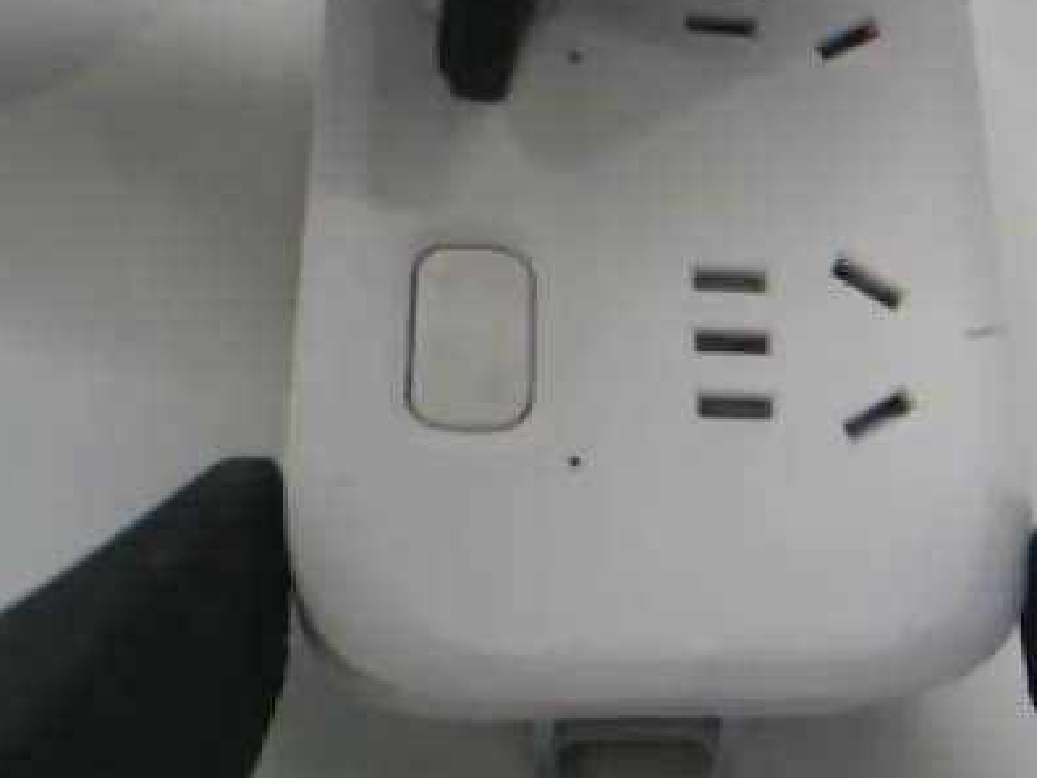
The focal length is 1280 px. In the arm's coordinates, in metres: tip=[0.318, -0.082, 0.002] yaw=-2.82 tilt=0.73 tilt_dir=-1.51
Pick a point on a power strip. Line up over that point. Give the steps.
Power strip: pixel (637, 530)
Where the gripper would land: (673, 604)
Offset right in the picture: about -0.006 m
Offset up in the picture: about 0.005 m
Picture right, in the arm's axes = (cos(yaw), sin(yaw)) = (cos(-2.82), sin(-2.82)) = (-0.949, -0.316)
Picture up, in the arm's axes = (-sin(yaw), cos(yaw)) = (0.316, -0.949)
Move = offset right * picture right + offset up * picture up = -0.006 * (-0.949, -0.316) + 0.005 * (0.316, -0.949) = (0.007, -0.003) m
Goal = tip + move = (0.318, -0.082) + (0.007, -0.003) = (0.325, -0.085) m
Distance to move = sqrt(0.007^2 + (-0.003)^2) = 0.008 m
Lined up to begin with (within 0.02 m)? 0.008 < 0.02, so yes
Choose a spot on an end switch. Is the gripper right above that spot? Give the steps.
End switch: pixel (470, 339)
Where the gripper would land: (673, 604)
Offset right in the picture: about -0.021 m
Offset up in the picture: about 0.022 m
Picture right, in the arm's axes = (cos(yaw), sin(yaw)) = (cos(-2.82), sin(-2.82)) = (-0.949, -0.316)
Picture up, in the arm's axes = (-sin(yaw), cos(yaw)) = (0.316, -0.949)
Move = offset right * picture right + offset up * picture up = -0.021 * (-0.949, -0.316) + 0.022 * (0.316, -0.949) = (0.027, -0.014) m
Goal = tip + move = (0.318, -0.082) + (0.027, -0.014) = (0.345, -0.096) m
Distance to move = sqrt(0.027^2 + (-0.014)^2) = 0.030 m
Lined up (within 0.02 m)? 0.030 >= 0.02, so no
